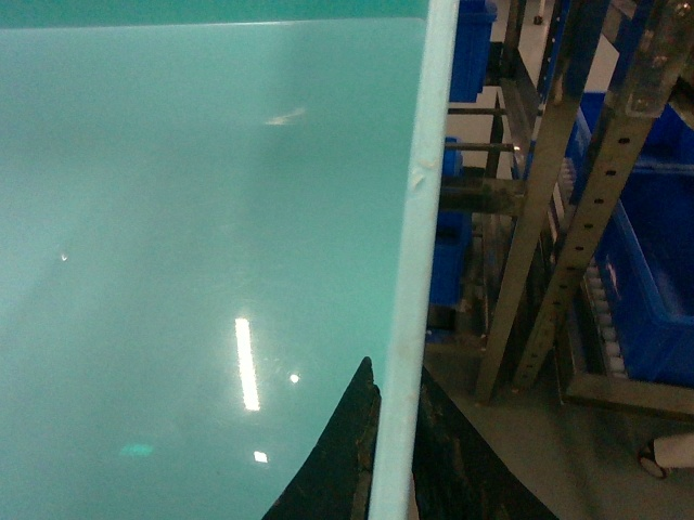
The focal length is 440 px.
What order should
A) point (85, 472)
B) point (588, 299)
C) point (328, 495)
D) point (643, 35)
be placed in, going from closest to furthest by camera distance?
point (328, 495) → point (85, 472) → point (643, 35) → point (588, 299)

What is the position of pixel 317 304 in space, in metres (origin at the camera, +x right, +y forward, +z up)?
(-0.014, 0.155, -0.013)

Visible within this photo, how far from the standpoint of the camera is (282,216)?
16.4 centimetres

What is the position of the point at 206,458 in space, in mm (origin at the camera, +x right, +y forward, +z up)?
(-50, 148, -64)

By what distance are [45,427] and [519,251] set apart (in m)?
0.677

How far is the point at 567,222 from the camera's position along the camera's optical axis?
656 mm

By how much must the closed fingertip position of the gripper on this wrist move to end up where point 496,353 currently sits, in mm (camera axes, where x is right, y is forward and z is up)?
(280, 819, -156)

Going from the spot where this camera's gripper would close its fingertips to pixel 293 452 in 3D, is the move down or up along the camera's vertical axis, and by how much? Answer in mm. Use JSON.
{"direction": "down", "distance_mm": 37}

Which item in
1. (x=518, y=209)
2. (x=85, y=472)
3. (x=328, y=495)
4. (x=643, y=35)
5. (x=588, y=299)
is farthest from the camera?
(x=588, y=299)

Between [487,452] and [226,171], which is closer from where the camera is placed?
[487,452]

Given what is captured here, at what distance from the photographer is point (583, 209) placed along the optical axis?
0.615 m

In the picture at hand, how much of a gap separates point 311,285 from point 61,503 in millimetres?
116

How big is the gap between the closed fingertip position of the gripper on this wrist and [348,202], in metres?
0.077

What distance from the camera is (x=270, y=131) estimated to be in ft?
0.557

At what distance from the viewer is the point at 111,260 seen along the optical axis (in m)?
0.174

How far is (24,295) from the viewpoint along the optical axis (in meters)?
0.177

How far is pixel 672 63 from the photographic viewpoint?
1.496 ft

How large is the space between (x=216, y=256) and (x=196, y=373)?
1.70 inches

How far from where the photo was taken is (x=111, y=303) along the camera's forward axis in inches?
6.70

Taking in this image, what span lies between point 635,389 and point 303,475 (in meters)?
0.898

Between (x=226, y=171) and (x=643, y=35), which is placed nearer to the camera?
(x=226, y=171)

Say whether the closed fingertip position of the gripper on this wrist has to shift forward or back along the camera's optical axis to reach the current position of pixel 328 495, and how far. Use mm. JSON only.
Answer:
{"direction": "back", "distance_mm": 38}

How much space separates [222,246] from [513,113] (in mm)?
886

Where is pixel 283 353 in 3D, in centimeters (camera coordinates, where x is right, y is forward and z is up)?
(-2.5, 15.2, -3.0)

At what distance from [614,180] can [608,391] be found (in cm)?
42.3

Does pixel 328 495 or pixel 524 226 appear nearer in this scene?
pixel 328 495

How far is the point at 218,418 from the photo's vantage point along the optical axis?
151 millimetres
